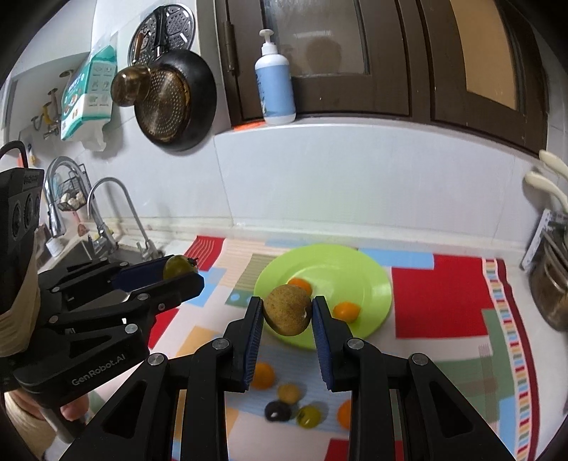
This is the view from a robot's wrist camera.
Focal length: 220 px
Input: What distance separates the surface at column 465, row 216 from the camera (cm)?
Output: About 31.2 centimetres from the camera.
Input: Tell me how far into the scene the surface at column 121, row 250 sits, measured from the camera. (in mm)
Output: Depth: 570 millimetres.
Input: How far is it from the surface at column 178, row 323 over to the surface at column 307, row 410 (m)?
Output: About 0.251 metres, straight-line.
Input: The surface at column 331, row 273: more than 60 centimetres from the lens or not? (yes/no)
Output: No
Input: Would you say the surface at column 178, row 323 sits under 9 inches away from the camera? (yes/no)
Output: No
